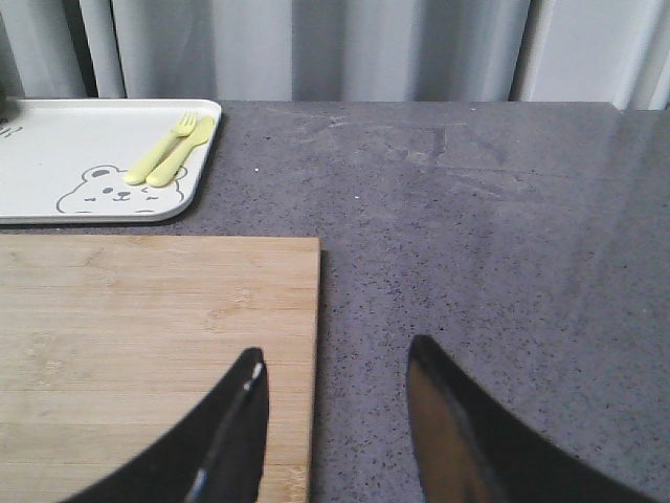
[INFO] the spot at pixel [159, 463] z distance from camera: 7 centimeters
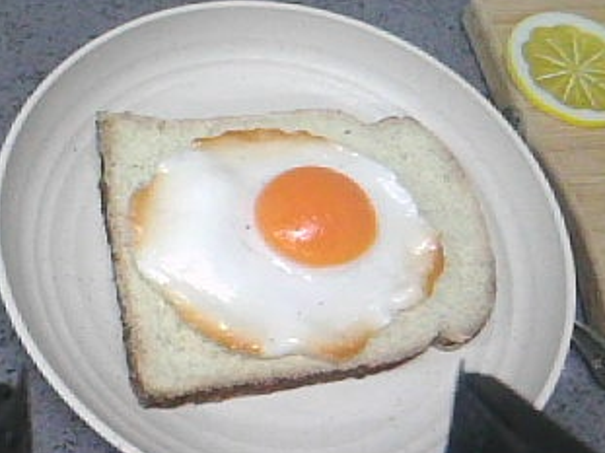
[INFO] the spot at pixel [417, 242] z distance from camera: 33 centimeters
